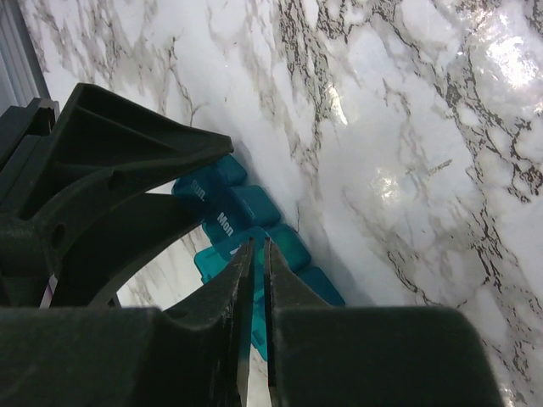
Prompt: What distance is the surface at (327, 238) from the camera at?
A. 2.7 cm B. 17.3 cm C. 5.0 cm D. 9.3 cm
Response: B

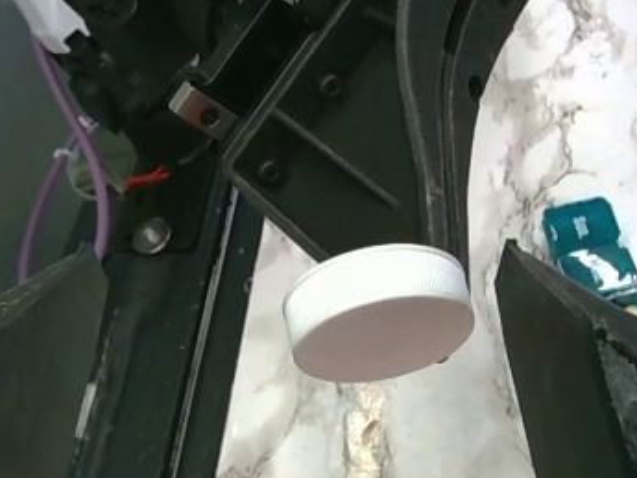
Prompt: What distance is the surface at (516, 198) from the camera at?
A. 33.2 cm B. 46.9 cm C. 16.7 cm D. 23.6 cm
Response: B

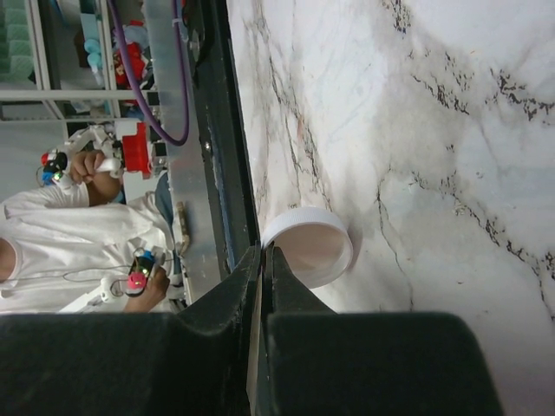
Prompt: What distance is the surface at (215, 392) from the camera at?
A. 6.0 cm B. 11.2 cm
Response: A

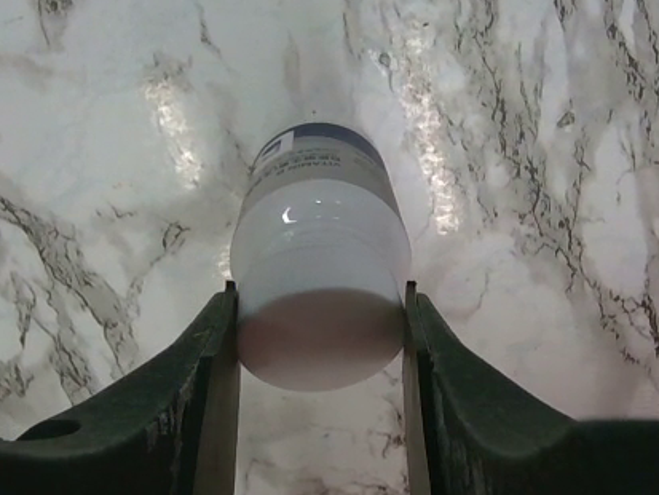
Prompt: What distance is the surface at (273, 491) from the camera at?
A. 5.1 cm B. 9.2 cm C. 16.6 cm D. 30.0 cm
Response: D

